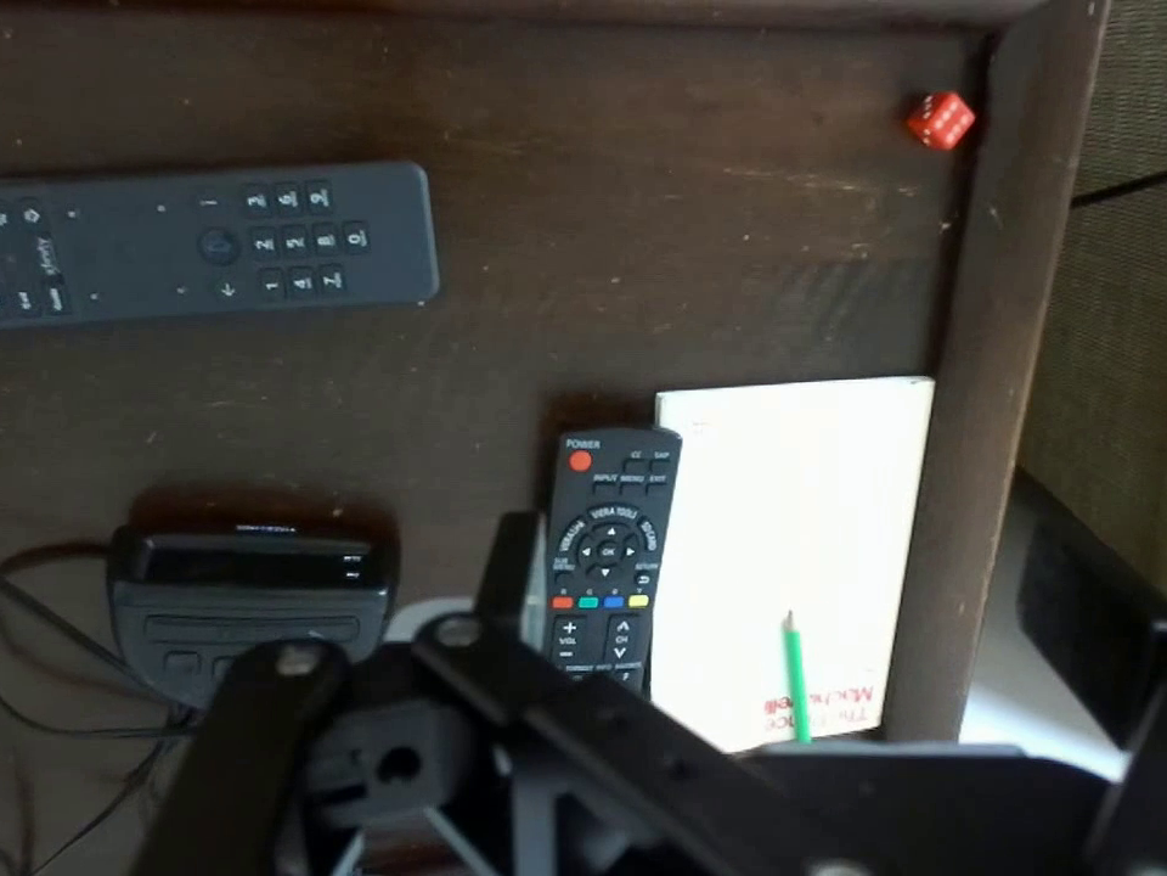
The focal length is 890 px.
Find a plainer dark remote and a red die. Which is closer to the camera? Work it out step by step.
Plainer dark remote: at (145, 250), depth ≈ 27.7 cm
Red die: at (941, 119), depth ≈ 33.2 cm
Compare the depths: 27.7 < 33.2
Answer: plainer dark remote
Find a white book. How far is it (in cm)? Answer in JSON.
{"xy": [801, 512], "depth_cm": 39.6}
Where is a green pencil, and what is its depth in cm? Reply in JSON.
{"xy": [795, 683], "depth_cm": 42.4}
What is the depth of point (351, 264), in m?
0.290
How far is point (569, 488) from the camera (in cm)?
34.3
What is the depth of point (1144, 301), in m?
0.627
